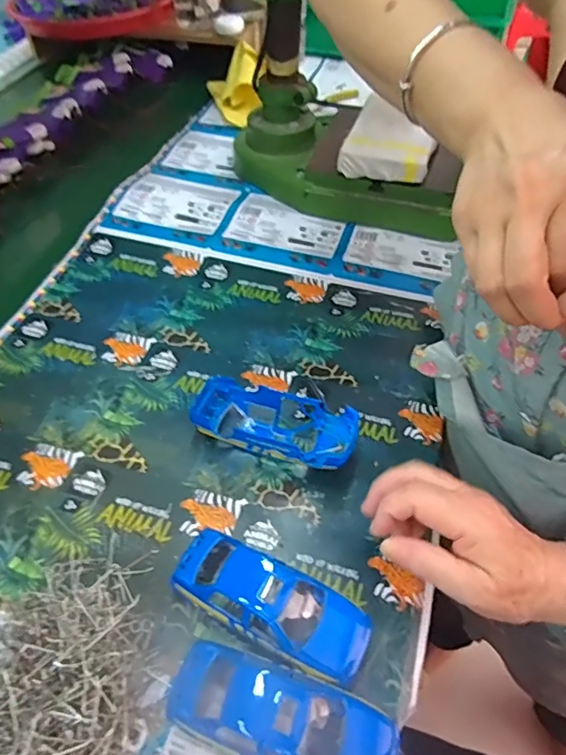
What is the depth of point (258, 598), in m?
0.324
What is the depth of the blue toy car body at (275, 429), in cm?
43.9
